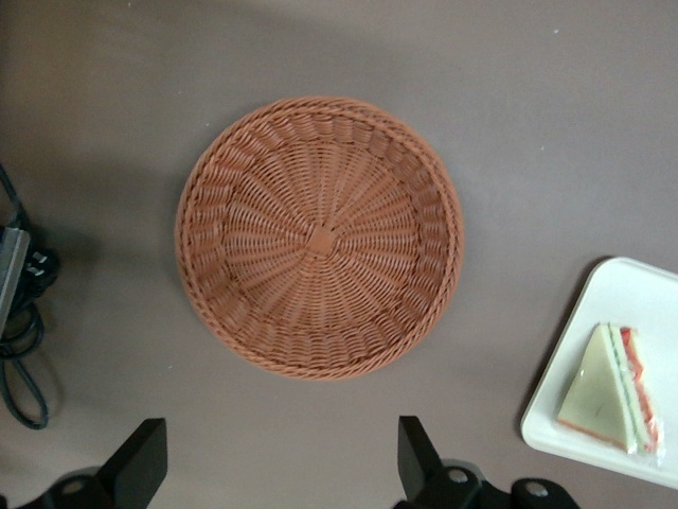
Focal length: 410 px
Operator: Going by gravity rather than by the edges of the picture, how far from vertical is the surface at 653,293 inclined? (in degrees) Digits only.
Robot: 89
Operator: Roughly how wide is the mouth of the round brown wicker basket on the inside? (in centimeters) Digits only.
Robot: 27.4
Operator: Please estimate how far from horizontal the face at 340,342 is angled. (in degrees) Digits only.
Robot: 53
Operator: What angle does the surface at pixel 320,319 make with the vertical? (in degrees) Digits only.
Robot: 87
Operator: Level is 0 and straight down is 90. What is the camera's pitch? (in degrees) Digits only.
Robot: 78
